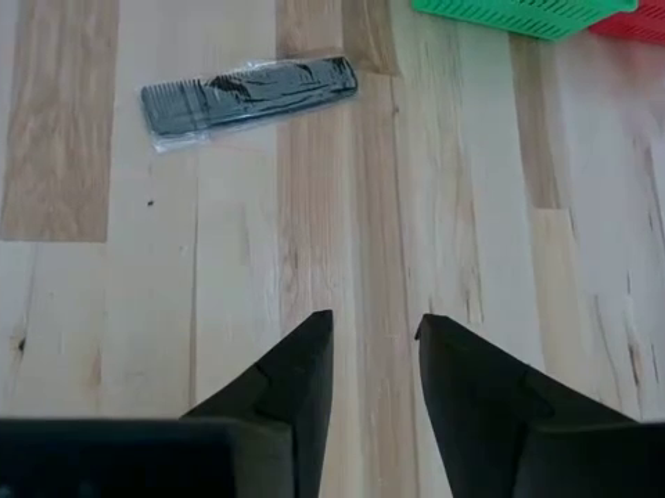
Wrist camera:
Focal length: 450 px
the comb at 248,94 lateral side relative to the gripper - left
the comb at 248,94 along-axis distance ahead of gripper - 179 mm
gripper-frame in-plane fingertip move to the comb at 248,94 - 61 mm left and 49 mm up
